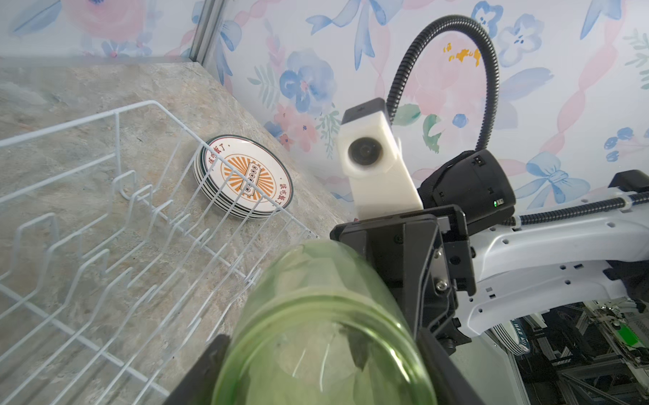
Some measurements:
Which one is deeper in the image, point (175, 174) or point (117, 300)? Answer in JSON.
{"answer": "point (175, 174)"}
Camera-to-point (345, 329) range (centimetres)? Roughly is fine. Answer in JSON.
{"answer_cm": 7}
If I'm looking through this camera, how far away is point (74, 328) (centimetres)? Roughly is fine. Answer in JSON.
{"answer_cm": 22}
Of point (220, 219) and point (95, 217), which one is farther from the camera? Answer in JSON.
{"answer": "point (220, 219)"}
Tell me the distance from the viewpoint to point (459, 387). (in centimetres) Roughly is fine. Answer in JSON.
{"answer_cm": 6}
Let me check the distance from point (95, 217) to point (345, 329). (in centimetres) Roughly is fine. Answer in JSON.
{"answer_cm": 36}
